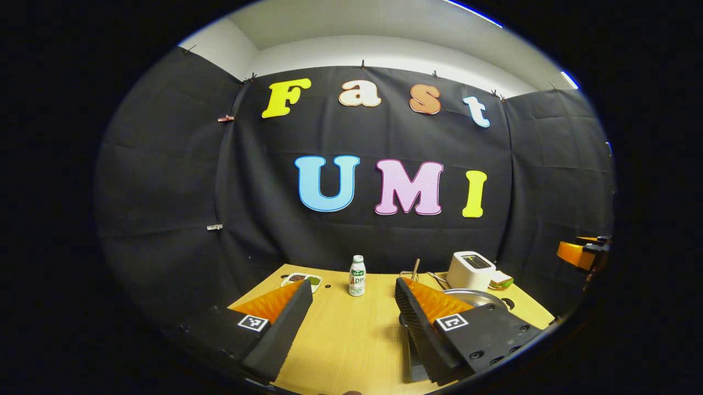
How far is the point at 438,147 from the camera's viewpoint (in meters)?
0.815

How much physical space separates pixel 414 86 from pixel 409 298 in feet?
3.890

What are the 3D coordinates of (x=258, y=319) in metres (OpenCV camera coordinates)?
(-0.050, 0.073, 0.064)

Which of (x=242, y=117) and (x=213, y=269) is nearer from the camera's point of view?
(x=213, y=269)

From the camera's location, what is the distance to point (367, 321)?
43.9 cm

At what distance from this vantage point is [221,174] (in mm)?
874

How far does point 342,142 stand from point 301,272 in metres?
0.774

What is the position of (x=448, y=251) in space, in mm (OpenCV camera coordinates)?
(516, 304, 797)

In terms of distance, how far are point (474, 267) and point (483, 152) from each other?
765mm

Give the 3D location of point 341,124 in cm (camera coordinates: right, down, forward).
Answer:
(-5.2, -46.2, 84.8)

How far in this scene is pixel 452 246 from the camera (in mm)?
796

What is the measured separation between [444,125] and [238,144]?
1231mm

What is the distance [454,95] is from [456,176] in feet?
2.169

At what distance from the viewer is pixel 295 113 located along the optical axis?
33.91 inches

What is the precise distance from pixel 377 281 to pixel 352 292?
0.167 metres

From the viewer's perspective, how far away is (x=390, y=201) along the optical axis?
0.834m

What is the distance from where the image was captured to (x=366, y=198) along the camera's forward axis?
2.775 ft

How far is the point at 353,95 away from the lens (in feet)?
2.731

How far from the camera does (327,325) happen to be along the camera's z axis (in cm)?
42.1
